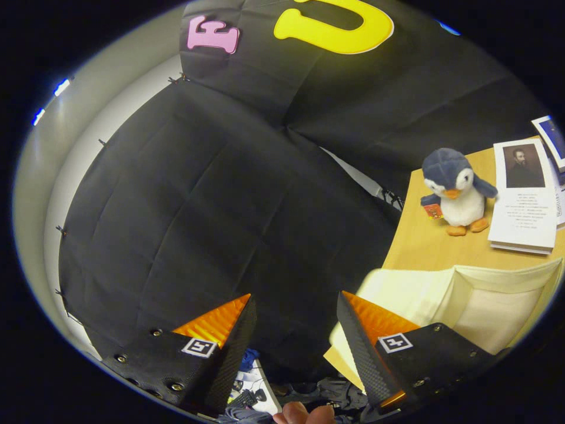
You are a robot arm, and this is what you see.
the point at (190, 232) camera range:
30.1 inches
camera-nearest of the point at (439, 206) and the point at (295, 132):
The point at (439, 206)
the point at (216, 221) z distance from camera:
31.7 inches
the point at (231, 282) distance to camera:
30.8 inches
